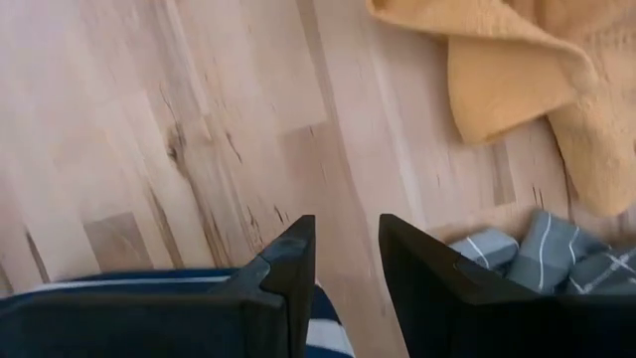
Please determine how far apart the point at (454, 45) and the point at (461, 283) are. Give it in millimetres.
Close to 200mm.
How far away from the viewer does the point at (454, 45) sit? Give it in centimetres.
Close to 21.6cm.
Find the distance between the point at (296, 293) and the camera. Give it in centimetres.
Maybe 6.8cm.
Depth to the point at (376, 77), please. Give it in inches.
Close to 9.8in.
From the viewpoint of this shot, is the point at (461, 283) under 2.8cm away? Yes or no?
no
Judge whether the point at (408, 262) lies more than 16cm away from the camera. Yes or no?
no
